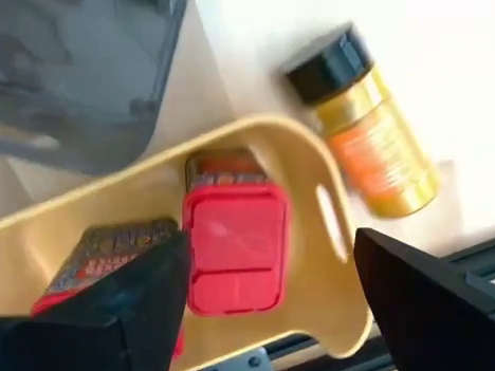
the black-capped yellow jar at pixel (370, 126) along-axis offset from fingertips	3.6 inches.
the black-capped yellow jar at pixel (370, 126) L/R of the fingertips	Right.
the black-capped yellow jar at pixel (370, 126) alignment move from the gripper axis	Right: 2.5 inches and up: 0.9 inches.
